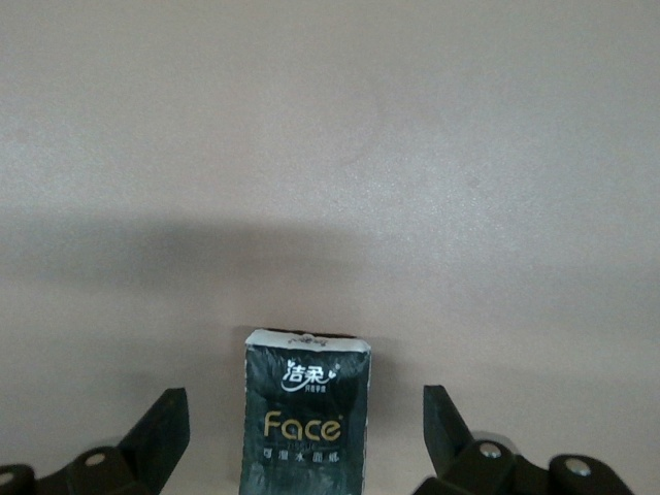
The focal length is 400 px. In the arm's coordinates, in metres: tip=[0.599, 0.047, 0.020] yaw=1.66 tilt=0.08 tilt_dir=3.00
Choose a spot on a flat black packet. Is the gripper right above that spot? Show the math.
Flat black packet: at (304, 418)
Where the gripper would land: (306, 394)
Gap right in the image ≈ -0.001 m
Gap up in the image ≈ -0.009 m
Image right, in the arm's axes = (cos(yaw), sin(yaw)) = (cos(1.66), sin(1.66)) = (-0.089, 0.996)
Image up, in the arm's axes = (-sin(yaw), cos(yaw)) = (-0.996, -0.089)
Move = gap right × image right + gap up × image up = -0.001 × (-0.089, 0.996) + (-0.009) × (-0.996, -0.089) = (0.009, 0.000) m
Goal = tip + move = (0.599, 0.047) + (0.009, 0.000) = (0.608, 0.047) m
Distance to move = √(0.009² + 0.000²) = 0.009 m
Lined up (within 0.02 m)? 0.009 < 0.02, so yes
